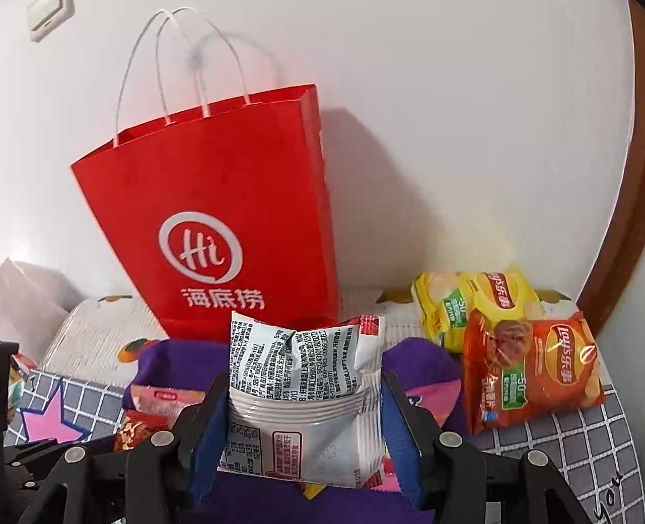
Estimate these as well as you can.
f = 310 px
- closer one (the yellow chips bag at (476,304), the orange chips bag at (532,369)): the orange chips bag
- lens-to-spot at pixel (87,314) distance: 44 centimeters
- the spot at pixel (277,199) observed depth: 24 centimeters
